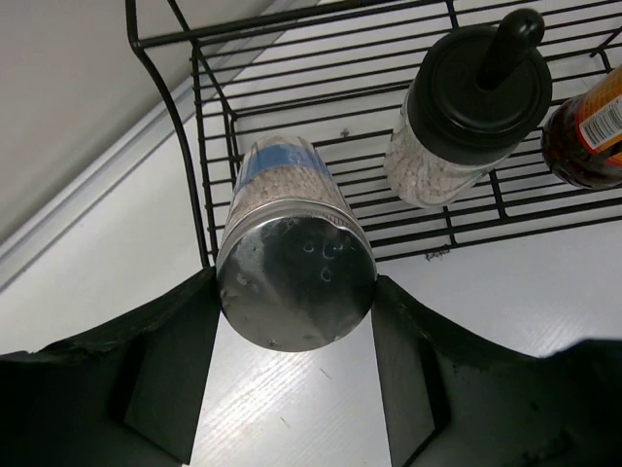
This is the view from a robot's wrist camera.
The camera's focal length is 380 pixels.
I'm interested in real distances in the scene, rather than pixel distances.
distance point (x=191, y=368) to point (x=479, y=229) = 370 mm.
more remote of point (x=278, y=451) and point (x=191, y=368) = Point (x=278, y=451).
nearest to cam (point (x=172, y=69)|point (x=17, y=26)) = Point (x=17, y=26).
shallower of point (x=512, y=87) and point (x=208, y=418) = Point (x=512, y=87).
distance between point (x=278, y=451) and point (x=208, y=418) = 80 mm.
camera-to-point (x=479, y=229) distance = 411 mm.
